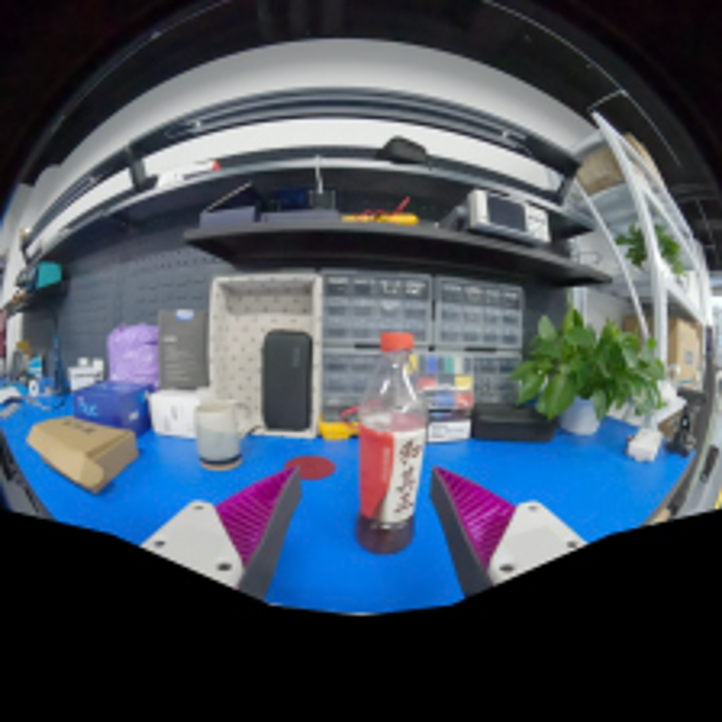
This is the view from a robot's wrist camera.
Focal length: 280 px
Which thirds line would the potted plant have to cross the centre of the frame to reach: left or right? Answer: Left.
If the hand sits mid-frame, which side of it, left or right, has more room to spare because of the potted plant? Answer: Left.
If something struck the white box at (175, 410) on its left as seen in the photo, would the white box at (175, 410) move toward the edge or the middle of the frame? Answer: The middle.
